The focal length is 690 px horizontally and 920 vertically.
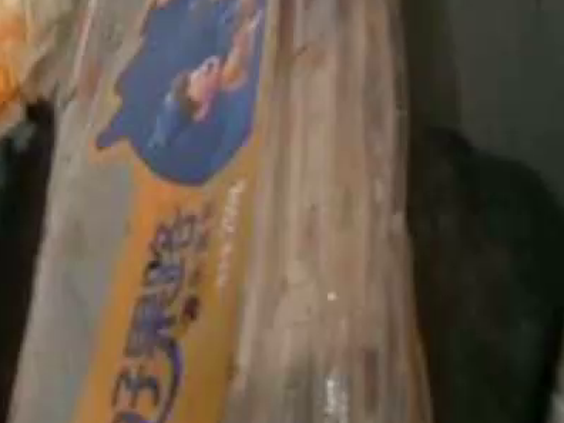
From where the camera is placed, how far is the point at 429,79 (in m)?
0.16

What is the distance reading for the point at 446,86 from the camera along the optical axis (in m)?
0.16

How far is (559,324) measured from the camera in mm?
92

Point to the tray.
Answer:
(244,214)

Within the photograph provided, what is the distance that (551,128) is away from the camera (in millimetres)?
139

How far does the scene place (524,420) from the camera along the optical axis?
0.311 ft

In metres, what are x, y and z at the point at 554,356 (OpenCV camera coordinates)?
(0.033, 0.013, 0.092)

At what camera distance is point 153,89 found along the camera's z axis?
6.11 inches

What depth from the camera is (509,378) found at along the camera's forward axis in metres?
0.10

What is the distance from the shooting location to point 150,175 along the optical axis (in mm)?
143

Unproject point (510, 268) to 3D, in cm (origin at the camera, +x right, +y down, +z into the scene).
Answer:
(3.0, 0.5, 9.9)
